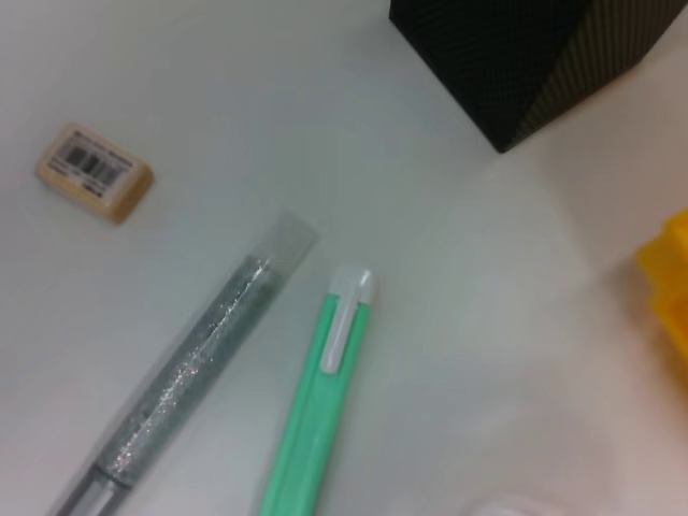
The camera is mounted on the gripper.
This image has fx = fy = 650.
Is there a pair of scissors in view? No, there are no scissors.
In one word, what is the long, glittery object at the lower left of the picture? Pen
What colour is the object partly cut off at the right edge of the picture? Yellow-orange
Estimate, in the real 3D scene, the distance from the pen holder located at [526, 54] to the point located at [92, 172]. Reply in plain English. A string stretched from the pen holder located at [526, 54] to the point located at [92, 172] would measure 14.6 cm.
